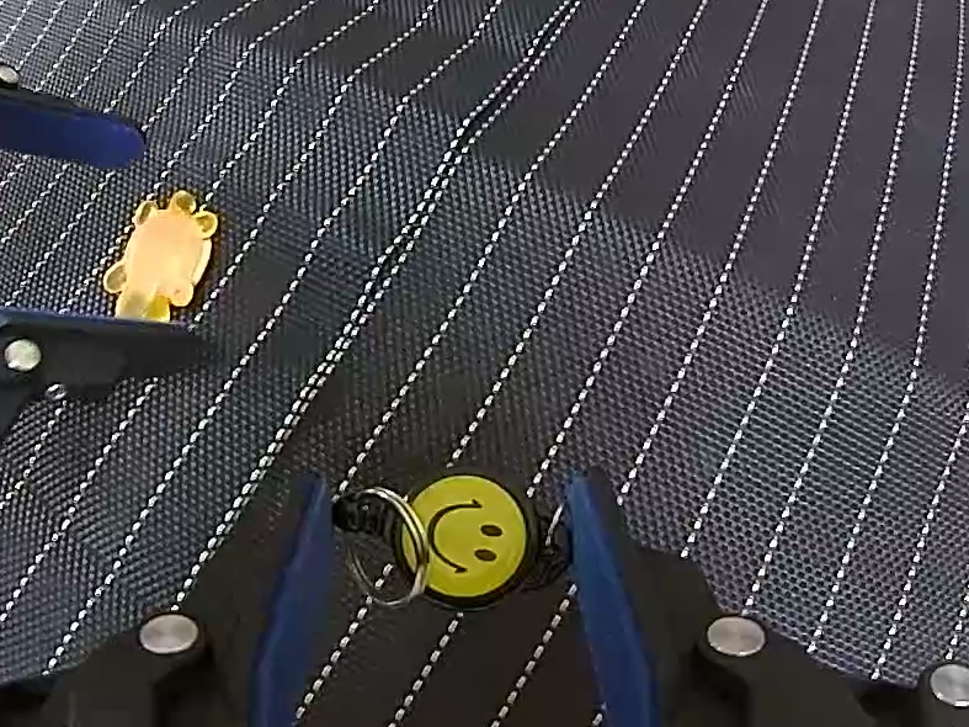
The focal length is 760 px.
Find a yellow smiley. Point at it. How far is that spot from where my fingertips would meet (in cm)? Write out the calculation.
Where the fingertips would meet: at (452, 517), depth: about 12.9 cm
Yellow smiley: at (475, 523), depth: about 11.8 cm
Forward = object depth - fingertip depth = 11.8 - 12.9 = -1.1 cm
Right of the fingertips: about 0.4 cm
Down from the fingertips: about -0.2 cm
Distance = sqrt(forward^2 + right^2 + down^2) = sqrt((-1.1)^2 + 0.4^2 + (-0.2)^2) = 1.2 cm
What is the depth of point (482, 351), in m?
0.19
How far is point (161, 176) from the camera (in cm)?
22.5
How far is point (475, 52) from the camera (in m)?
0.24
